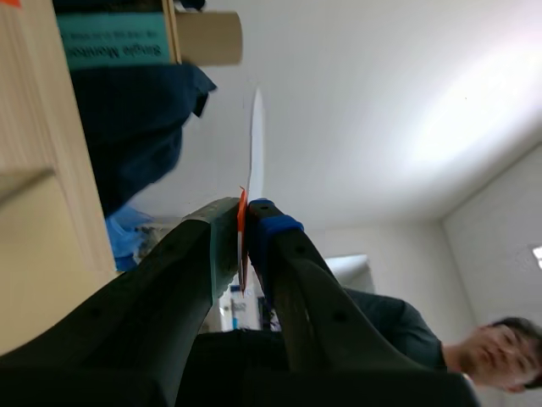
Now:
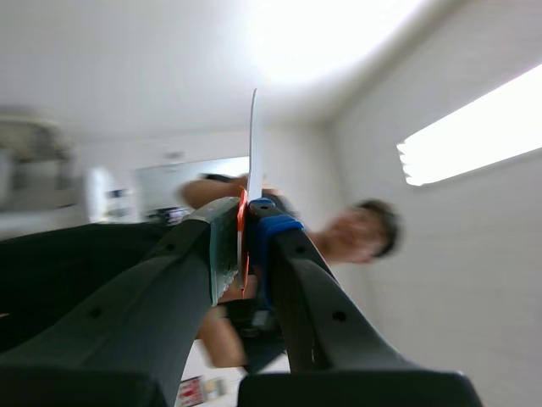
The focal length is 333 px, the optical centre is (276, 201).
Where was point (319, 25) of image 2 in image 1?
[434, 141]
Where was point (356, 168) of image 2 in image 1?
[479, 269]
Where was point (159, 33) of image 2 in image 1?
[292, 160]
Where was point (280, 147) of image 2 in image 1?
[391, 246]
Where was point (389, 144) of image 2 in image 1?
[518, 246]
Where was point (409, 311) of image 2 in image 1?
out of view
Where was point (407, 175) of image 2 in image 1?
out of view
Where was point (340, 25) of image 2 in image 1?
[456, 139]
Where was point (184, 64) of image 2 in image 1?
[308, 180]
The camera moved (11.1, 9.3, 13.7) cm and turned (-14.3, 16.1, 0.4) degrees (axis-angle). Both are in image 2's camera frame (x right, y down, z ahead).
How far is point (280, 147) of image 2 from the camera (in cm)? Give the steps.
Match in image 1: (391, 246)
Lens distortion: small
Without the rotation = (391, 246) rotated by (14.3, -16.1, -0.4) degrees = (293, 161)
Parallax in y = 161 - 147 = 14 px
Pixels from centre = 161 - 201 = -40 px
Depth = (focal length * move down - pixels from centre * move ahead) / parallax = (333 * 9.3 - (-40) * 13.7) / 14 = (3096.9 - (-548)) / 14 = 3644.9 / 14 = 260.4 cm
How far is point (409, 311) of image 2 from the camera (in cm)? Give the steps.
Match in image 1: out of view, so can't triangulate
Depth: about 219.9 cm
